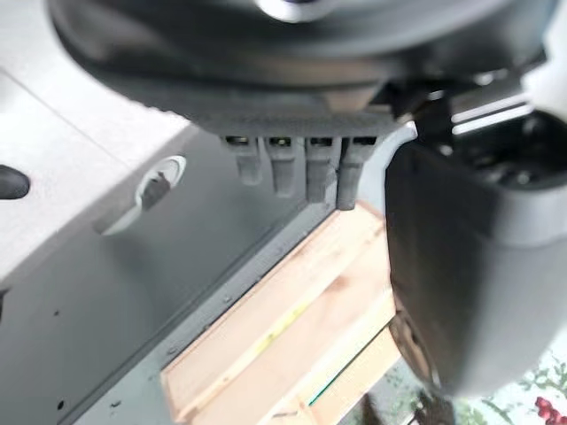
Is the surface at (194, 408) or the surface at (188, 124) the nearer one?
surface at (194, 408)
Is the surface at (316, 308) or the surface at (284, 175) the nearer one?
surface at (284, 175)
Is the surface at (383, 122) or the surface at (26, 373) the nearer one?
surface at (383, 122)
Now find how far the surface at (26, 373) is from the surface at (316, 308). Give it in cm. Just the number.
42.9
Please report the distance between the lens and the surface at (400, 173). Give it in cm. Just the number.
7.3
